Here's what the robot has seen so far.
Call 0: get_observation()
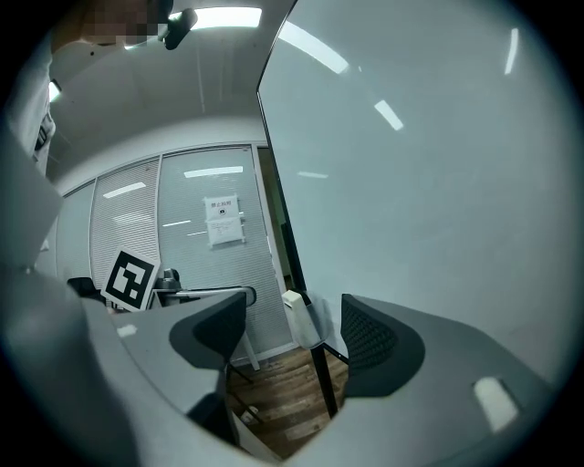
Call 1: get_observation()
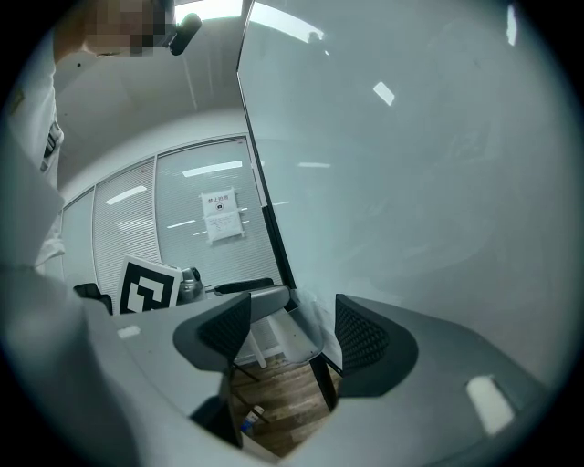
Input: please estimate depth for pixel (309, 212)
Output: Roughly 15.0 centimeters
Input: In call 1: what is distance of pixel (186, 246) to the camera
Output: Roughly 108.1 centimeters
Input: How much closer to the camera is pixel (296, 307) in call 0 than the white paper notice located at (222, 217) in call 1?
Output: 97.1 centimeters
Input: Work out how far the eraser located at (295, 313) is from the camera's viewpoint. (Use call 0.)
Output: Roughly 22.6 centimeters
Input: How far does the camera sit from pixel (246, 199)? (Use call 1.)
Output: Roughly 129.1 centimeters
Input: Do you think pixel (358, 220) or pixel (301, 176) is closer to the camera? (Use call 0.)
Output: Pixel (358, 220)
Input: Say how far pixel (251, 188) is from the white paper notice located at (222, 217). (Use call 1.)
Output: Roughly 39.2 centimeters
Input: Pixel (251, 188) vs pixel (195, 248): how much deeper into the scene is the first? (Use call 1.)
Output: Roughly 21.5 centimeters
